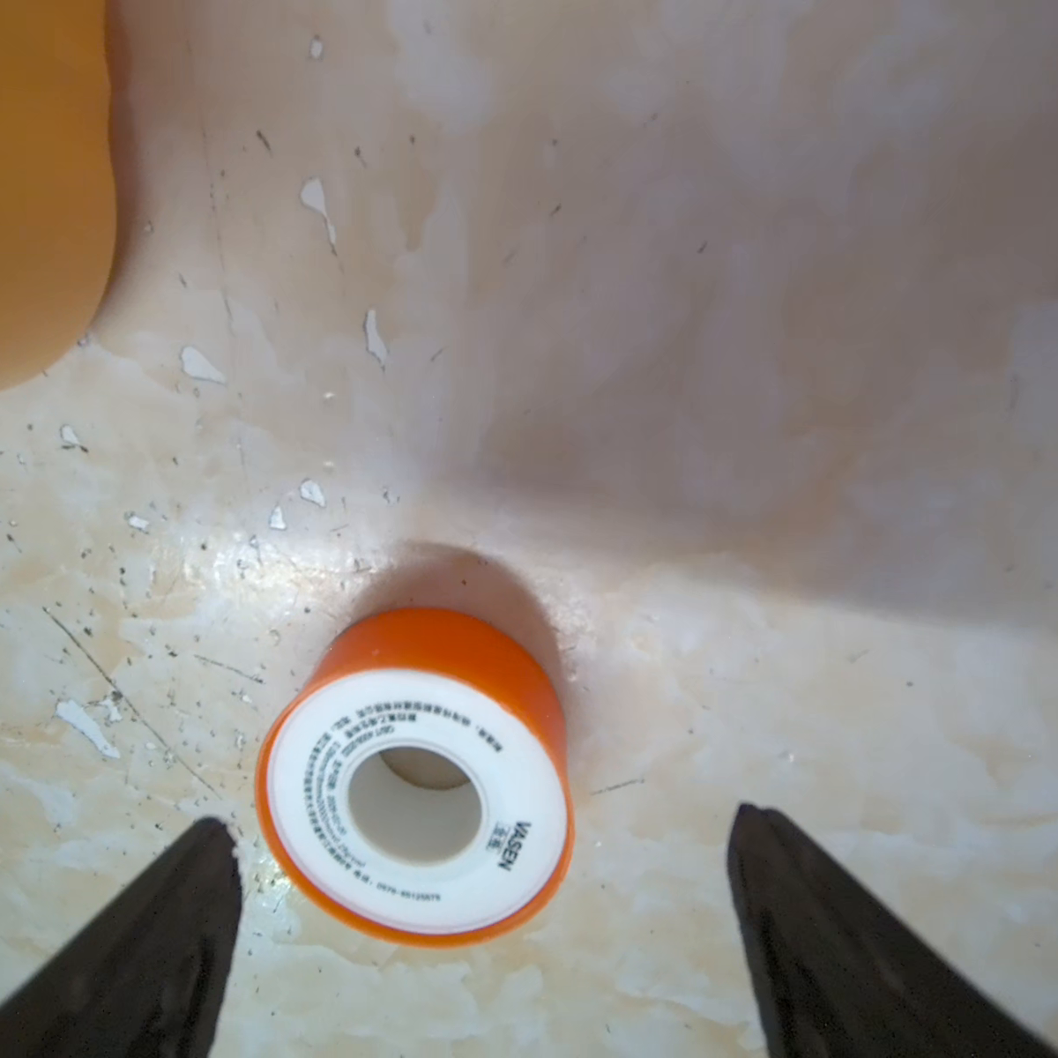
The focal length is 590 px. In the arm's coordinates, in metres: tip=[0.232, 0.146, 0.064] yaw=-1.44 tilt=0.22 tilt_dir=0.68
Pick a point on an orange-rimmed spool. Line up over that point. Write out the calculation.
Orange-rimmed spool: pixel (420, 724)
Where the gripper would land: (510, 723)
Offset right in the image ≈ -0.020 m
Offset up in the image ≈ -0.002 m
Image right, in the arm's axes = (cos(yaw), sin(yaw)) = (cos(-1.44), sin(-1.44)) = (0.130, -0.991)
Image up, in the arm's axes = (-sin(yaw), cos(yaw)) = (0.991, 0.130)
Move = offset right * image right + offset up * image up = -0.020 * (0.130, -0.991) + (-0.002) * (0.991, 0.130) = (-0.005, 0.020) m
New position = tip + move = (0.232, 0.146) + (-0.005, 0.020) = (0.227, 0.166) m
Distance to move = sqrt((-0.005)^2 + 0.020^2) = 0.021 m
Lined up to begin with (within 0.02 m)? 0.021 >= 0.02, so no
